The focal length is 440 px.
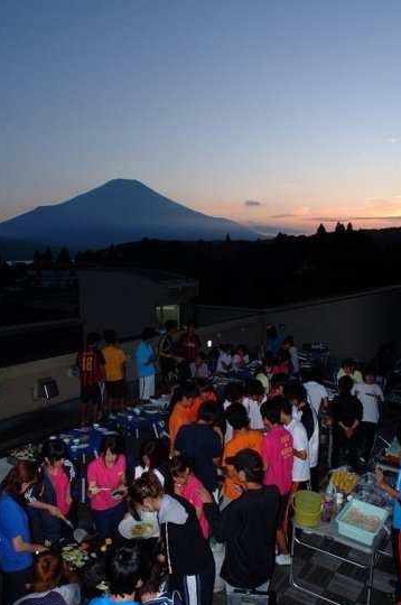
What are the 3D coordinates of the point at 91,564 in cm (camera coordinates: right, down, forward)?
(-97, 232, 376)

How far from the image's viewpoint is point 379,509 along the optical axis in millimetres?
4456

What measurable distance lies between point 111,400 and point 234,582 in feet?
20.0

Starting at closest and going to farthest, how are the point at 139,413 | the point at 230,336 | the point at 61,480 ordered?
the point at 61,480 < the point at 139,413 < the point at 230,336

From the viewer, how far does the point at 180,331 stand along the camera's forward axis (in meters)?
12.5

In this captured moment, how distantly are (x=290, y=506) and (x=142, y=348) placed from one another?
16.5ft

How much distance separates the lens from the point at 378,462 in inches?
224

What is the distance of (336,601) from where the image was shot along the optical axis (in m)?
4.53

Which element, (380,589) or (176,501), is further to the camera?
(380,589)

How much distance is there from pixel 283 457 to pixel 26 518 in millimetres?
2693

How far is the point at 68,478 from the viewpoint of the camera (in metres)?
4.47

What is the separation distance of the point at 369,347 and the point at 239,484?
704 inches

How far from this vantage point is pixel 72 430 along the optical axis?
6.93 metres

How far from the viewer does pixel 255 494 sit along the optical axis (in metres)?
3.44

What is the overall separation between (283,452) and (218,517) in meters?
1.46

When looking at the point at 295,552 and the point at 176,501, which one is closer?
the point at 176,501

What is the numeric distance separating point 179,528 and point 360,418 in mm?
4238

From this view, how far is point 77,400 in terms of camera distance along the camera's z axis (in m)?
10.5

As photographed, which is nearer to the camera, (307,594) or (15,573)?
(15,573)

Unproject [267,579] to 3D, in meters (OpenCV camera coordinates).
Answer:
(0.57, 2.38, 3.64)

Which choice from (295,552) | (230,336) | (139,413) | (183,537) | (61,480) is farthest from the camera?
(230,336)

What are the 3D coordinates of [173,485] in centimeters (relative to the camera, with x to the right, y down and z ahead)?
(-26, 177, 414)

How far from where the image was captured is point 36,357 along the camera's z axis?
375 inches
